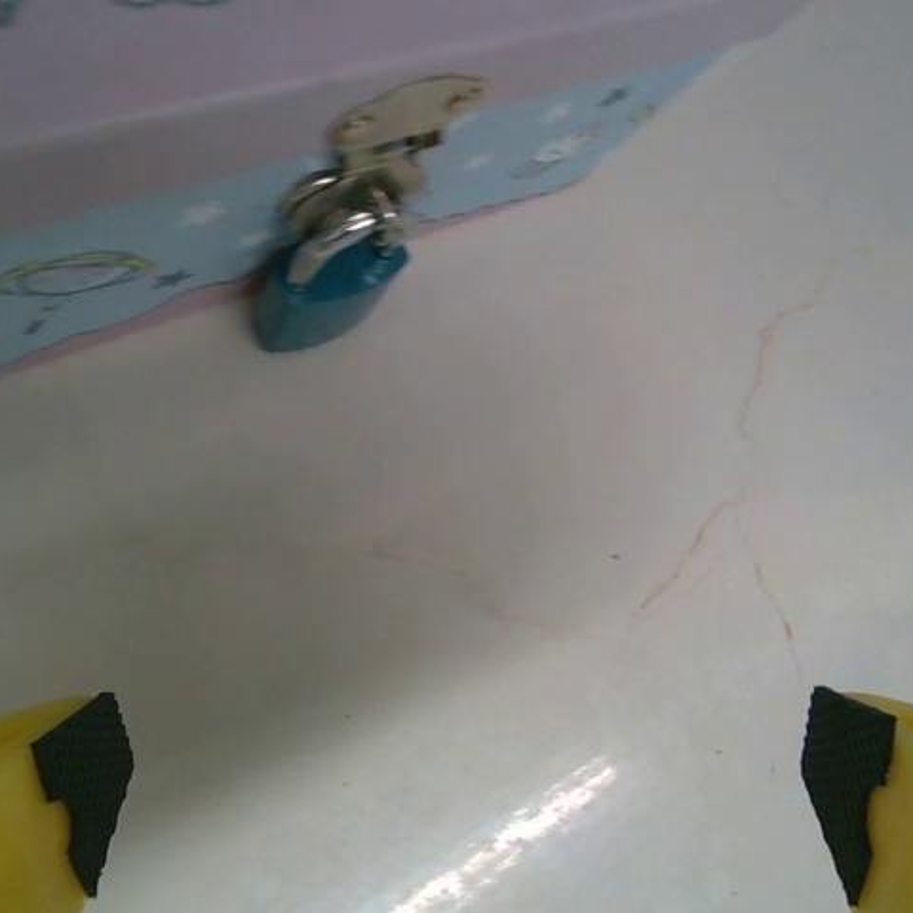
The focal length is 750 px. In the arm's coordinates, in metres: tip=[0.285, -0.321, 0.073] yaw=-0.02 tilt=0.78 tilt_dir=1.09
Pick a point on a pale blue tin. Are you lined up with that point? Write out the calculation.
Pale blue tin: at (69, 305)
Going straight down, the gripper lands at: (351, 691)
Offset right in the picture: about -0.052 m
Offset up in the picture: about 0.059 m
Picture right, in the arm's axes = (cos(yaw), sin(yaw)) = (cos(-0.02), sin(-0.02)) = (1.000, -0.020)
Picture up, in the arm's axes = (-sin(yaw), cos(yaw)) = (0.020, 1.000)
Move = offset right * picture right + offset up * picture up = -0.052 * (1.000, -0.020) + 0.059 * (0.020, 1.000) = (-0.051, 0.060) m
Target = tip + move = (0.285, -0.321) + (-0.051, 0.060) = (0.234, -0.261) m
Length of the move = sqrt((-0.051)^2 + 0.060^2) = 0.079 m
Lined up (within 0.02 m)? 0.079 >= 0.02, so no
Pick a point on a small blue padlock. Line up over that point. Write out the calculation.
Small blue padlock: at (331, 290)
Going straight down, the gripper lands at: (351, 691)
Offset right in the picture: about -0.013 m
Offset up in the picture: about 0.068 m
Picture right, in the arm's axes = (cos(yaw), sin(yaw)) = (cos(-0.02), sin(-0.02)) = (1.000, -0.020)
Picture up, in the arm's axes = (-sin(yaw), cos(yaw)) = (0.020, 1.000)
Move = offset right * picture right + offset up * picture up = -0.013 * (1.000, -0.020) + 0.068 * (0.020, 1.000) = (-0.012, 0.068) m
Target = tip + move = (0.285, -0.321) + (-0.012, 0.068) = (0.273, -0.253) m
Length of the move = sqrt((-0.012)^2 + 0.068^2) = 0.069 m
Lined up already (within 0.02 m)? 0.069 >= 0.02, so no
